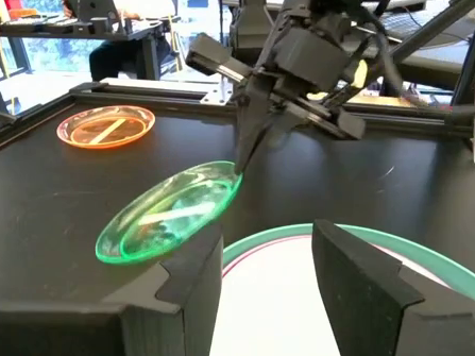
**Question:** Across and up/down, how far is the pale plate near column 275, row 287 from where the TCP is pointing?
**Answer:** 2.1 centimetres to the right / 11.9 centimetres down

**Question:** What distance along the pointing axis separates the jaws from the pale plate near column 275, row 287?
**Answer:** about 12.5 centimetres

